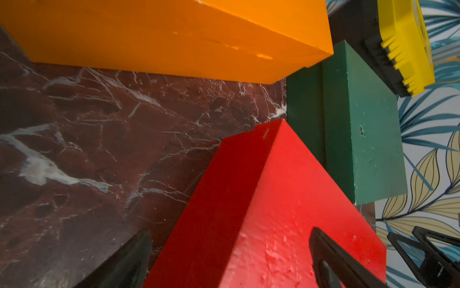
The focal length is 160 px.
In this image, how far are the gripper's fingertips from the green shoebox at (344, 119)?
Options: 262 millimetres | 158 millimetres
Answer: 262 millimetres
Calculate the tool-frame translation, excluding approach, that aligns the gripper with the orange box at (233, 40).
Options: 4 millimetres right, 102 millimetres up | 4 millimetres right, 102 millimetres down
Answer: 4 millimetres right, 102 millimetres up
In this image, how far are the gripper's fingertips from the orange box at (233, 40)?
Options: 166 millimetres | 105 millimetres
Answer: 166 millimetres
